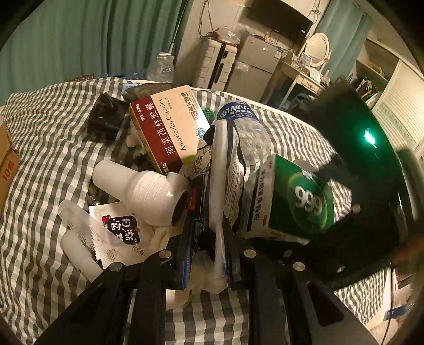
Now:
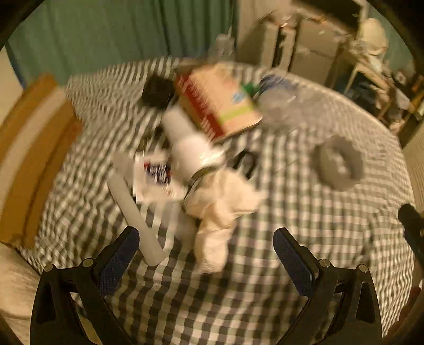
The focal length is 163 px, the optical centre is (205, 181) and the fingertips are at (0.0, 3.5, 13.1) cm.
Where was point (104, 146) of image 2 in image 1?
[46, 190]
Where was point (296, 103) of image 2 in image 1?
[260, 130]
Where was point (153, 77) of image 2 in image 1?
[99, 101]
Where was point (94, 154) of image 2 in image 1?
[36, 200]
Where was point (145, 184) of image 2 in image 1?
[109, 243]
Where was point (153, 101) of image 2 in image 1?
[99, 130]
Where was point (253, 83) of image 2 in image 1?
[210, 108]
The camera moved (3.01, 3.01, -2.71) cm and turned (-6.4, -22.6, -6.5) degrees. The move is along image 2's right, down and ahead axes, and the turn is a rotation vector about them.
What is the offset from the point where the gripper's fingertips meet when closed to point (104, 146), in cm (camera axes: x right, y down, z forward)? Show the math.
In image 1: (46, 190)
Lens distortion: too large to triangulate
Estimated depth: about 21.2 cm
Right of the camera: about -15.7 cm
Down from the camera: about -5.4 cm
Offset = (right, down, depth) - fingertips = (-15.7, -5.4, 21.2) - (0.0, 3.5, 13.1) = (-15.7, -8.9, 8.1) cm
Between the fingers? no
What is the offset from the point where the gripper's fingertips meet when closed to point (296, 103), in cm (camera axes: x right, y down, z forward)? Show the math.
In image 1: (260, 130)
Lens distortion: too large to triangulate
Estimated depth: about 22.3 cm
Right of the camera: about 15.4 cm
Down from the camera: about -13.3 cm
Offset = (right, down, depth) - fingertips = (15.4, -13.3, 22.3) - (0.0, 3.5, 13.1) = (15.4, -16.8, 9.2) cm
Between the fingers? no
